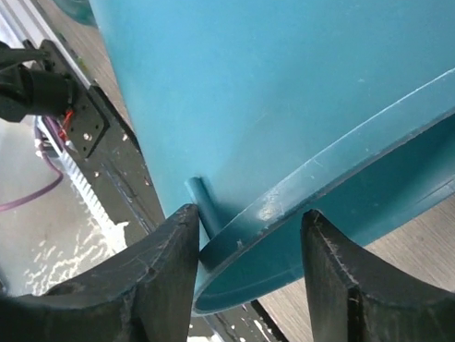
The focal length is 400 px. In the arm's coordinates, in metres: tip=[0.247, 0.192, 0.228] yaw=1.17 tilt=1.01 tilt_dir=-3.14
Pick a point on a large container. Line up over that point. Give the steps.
Large container: at (335, 96)
Where the gripper would land: (250, 217)
Error right in the image ≈ 0.037 m
Error up in the image ≈ 0.039 m
Image right, in the arm's axes = (cos(yaw), sin(yaw)) = (cos(1.17), sin(1.17)) = (0.390, 0.921)
Image up, in the arm's axes = (-sin(yaw), cos(yaw)) = (-0.921, 0.390)
Move = error right × image right + error up × image up = 0.037 × (0.390, 0.921) + 0.039 × (-0.921, 0.390) = (-0.021, 0.049) m
New position = tip + move = (0.247, 0.192) + (-0.021, 0.049) = (0.226, 0.241) m
Length of the move = √((-0.021)² + 0.049²) = 0.053 m
Lined up to begin with (within 0.02 m)? 0.053 ≥ 0.02, so no
